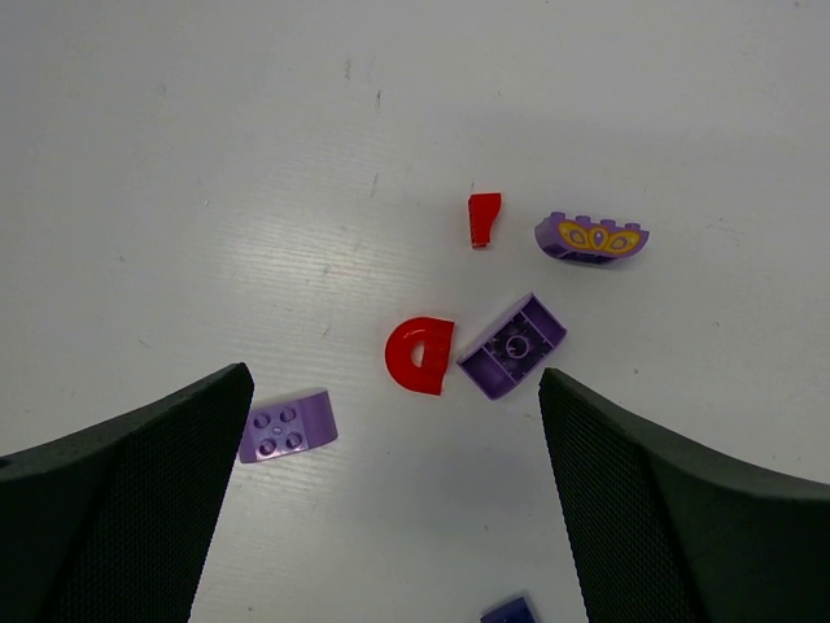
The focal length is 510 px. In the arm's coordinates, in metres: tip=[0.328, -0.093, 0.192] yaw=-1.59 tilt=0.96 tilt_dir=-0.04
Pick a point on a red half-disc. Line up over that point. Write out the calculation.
Red half-disc: at (420, 354)
Where the gripper would land: (395, 363)
Error right in the picture ≈ 0.015 m
Error up in the picture ≈ 0.005 m
Picture right, in the arm's axes = (cos(yaw), sin(yaw)) = (cos(-1.59), sin(-1.59)) = (-0.019, -1.000)
Picture up, in the arm's axes = (-sin(yaw), cos(yaw)) = (1.000, -0.019)
Move = error right × picture right + error up × picture up = 0.015 × (-0.019, -1.000) + 0.005 × (1.000, -0.019) = (0.005, -0.015) m
Target = tip + move = (0.328, -0.093) + (0.005, -0.015) = (0.333, -0.108) m
Length of the move = √(0.005² + (-0.015)²) = 0.016 m
Lined up already (within 0.02 m)? 0.016 < 0.02, so yes
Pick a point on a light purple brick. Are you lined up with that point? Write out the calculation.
Light purple brick: at (287, 428)
Where the gripper would land: (395, 363)
Error right in the picture ≈ -0.065 m
Error up in the picture ≈ -0.040 m
Picture right, in the arm's axes = (cos(yaw), sin(yaw)) = (cos(-1.59), sin(-1.59)) = (-0.019, -1.000)
Picture up, in the arm's axes = (-sin(yaw), cos(yaw)) = (1.000, -0.019)
Move = error right × picture right + error up × picture up = -0.065 × (-0.019, -1.000) + (-0.040) × (1.000, -0.019) = (-0.039, 0.066) m
Target = tip + move = (0.328, -0.093) + (-0.039, 0.066) = (0.289, -0.027) m
Length of the move = √((-0.039)² + 0.066²) = 0.077 m
Lined up (within 0.02 m)? 0.077 ≥ 0.02, so no
